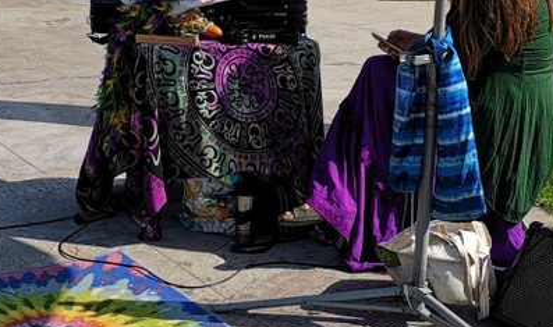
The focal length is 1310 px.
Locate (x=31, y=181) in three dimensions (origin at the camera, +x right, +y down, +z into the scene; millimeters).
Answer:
(-1240, 91, 6633)

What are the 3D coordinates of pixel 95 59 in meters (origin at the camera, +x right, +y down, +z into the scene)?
(-1.28, -0.74, 9.26)

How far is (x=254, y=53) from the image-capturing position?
5845 mm

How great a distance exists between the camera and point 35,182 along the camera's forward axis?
6.62 m

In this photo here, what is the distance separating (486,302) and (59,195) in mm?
2354

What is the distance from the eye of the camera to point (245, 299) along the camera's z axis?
5.32 metres

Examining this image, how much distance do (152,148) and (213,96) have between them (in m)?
0.35

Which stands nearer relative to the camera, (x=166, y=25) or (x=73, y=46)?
(x=166, y=25)

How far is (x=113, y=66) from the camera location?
5.88 metres

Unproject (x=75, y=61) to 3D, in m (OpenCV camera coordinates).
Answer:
(-1.40, -0.71, 9.13)

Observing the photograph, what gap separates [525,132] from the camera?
207 inches

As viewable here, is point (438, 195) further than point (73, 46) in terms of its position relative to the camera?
No

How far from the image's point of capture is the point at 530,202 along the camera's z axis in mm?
5394

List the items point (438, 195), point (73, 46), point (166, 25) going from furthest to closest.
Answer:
point (73, 46) → point (166, 25) → point (438, 195)

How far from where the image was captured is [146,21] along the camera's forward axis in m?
5.81

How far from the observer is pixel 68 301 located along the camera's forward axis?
523 centimetres

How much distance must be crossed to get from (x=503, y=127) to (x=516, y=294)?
2.25ft

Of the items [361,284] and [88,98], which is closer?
[361,284]

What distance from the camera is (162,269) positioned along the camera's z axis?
561 centimetres

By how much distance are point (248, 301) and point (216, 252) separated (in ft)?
2.00

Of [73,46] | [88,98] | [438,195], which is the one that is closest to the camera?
[438,195]

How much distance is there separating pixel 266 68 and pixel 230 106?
239mm

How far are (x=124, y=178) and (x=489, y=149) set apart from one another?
2.01 meters
